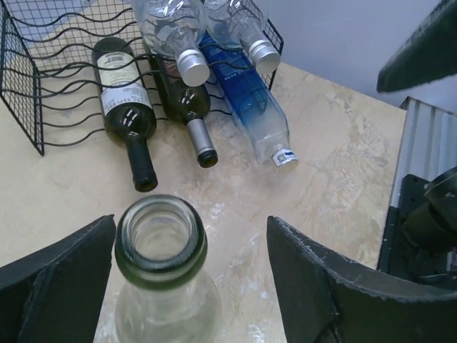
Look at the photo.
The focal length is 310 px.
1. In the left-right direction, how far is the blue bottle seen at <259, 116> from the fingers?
right: 3.3 inches
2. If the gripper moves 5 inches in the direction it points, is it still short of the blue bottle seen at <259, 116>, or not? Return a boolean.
true
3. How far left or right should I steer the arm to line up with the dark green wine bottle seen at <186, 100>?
left: 0.9 inches
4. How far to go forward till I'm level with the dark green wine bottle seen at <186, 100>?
11.8 inches
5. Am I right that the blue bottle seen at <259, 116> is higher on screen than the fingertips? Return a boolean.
true
